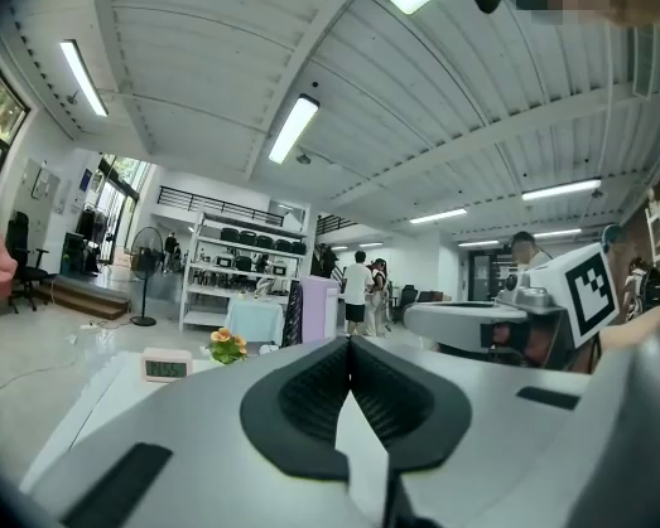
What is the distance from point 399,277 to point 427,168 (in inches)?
147.48

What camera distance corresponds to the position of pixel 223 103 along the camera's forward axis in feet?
5.375

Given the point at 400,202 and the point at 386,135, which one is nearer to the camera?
the point at 386,135

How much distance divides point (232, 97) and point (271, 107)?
562 millimetres

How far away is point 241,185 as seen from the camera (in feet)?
10.886

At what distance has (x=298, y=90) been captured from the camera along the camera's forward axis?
146.0 centimetres

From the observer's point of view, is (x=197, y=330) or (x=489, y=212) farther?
(x=489, y=212)

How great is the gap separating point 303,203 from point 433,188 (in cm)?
259.3

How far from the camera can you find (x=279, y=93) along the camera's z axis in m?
1.363

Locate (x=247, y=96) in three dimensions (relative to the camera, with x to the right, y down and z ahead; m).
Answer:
(-0.938, -1.787, 1.544)

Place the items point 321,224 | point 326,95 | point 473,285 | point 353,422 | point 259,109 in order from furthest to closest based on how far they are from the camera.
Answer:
point 321,224
point 473,285
point 259,109
point 326,95
point 353,422

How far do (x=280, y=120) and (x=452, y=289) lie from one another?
5.607 metres

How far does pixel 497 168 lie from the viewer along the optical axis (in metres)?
1.956

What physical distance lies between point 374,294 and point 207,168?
402.0 cm

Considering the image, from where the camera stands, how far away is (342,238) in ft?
18.529

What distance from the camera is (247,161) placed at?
115.48 inches

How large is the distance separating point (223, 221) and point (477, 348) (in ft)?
11.944

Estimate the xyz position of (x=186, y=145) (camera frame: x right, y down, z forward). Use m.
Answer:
(-2.467, -1.911, 2.446)

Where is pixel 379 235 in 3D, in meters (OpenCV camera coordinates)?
(1.389, -0.818, 5.213)

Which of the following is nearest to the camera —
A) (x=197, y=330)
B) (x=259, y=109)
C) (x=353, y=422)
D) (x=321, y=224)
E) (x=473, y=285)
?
(x=353, y=422)

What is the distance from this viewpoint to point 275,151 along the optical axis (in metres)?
2.063

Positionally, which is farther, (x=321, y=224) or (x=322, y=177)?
(x=321, y=224)

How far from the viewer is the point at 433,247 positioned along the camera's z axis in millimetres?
4651
